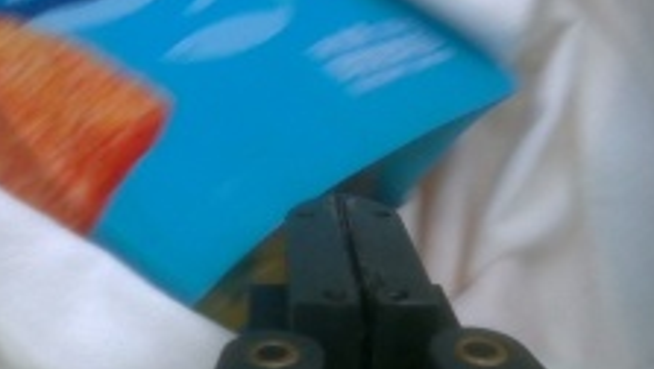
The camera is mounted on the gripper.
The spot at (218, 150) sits 124 mm from the camera.
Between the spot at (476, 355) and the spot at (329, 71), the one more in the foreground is the spot at (476, 355).
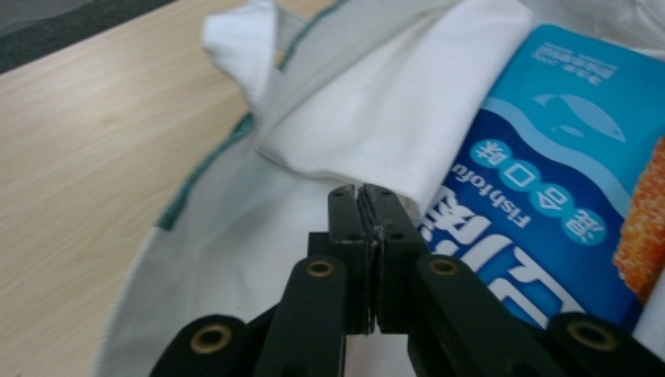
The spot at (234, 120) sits 257 mm from the camera.
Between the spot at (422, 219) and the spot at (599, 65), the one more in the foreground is the spot at (422, 219).
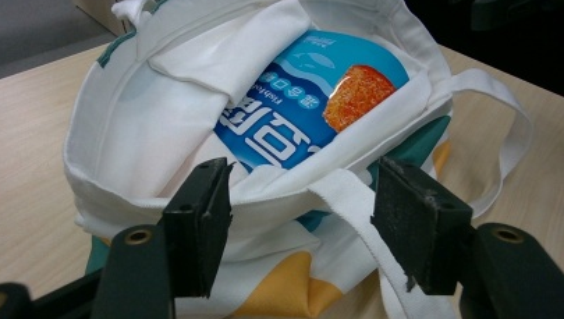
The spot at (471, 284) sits 68 mm from the camera.
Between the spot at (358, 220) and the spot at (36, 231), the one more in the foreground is the spot at (358, 220).
